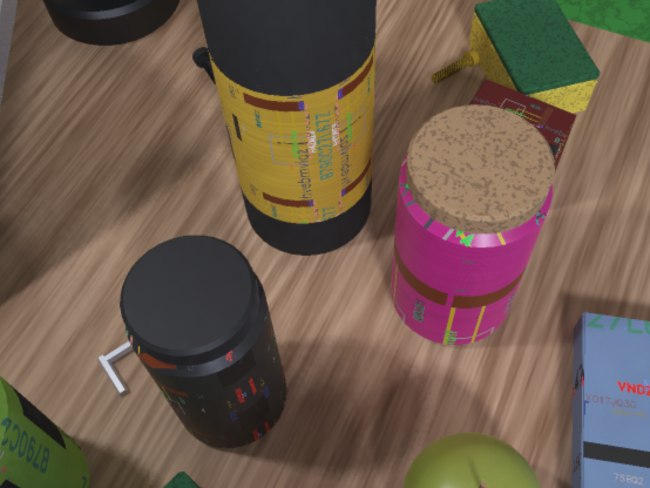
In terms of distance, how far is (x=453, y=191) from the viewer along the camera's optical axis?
0.347 m

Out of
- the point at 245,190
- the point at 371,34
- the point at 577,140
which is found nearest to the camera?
the point at 371,34

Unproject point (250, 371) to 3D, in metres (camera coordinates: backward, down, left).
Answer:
(-0.352, 0.061, 0.035)

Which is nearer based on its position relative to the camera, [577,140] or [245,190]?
[245,190]

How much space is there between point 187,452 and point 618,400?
250 mm

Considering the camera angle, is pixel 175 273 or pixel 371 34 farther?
pixel 371 34

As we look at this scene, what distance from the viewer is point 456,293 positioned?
0.397m

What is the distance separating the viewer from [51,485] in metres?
0.368

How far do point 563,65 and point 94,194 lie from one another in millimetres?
347

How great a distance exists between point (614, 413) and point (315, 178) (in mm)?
215

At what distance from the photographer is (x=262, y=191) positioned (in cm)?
44.7

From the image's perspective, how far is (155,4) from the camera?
59.4 cm

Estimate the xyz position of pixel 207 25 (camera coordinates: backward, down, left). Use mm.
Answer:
(-355, -104, 56)

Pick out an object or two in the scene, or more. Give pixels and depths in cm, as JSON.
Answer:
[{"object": "sponge", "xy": [534, 49], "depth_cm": 53.4}, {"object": "jar", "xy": [207, 338], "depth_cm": 31.8}, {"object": "bolt", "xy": [456, 66], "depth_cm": 57.0}]

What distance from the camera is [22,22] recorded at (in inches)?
24.66

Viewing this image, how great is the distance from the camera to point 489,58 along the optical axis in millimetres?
556

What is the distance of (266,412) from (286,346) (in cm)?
6.4

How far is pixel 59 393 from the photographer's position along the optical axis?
0.454 m
